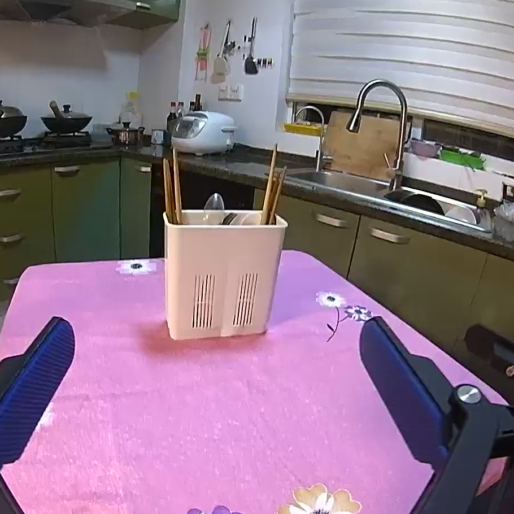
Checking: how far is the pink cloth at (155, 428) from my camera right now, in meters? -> 0.288 m.
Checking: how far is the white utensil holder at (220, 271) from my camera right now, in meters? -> 0.408 m.
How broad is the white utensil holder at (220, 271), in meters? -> I'd say 0.138 m.
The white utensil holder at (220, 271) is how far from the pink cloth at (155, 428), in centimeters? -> It comes to 19.5 cm.
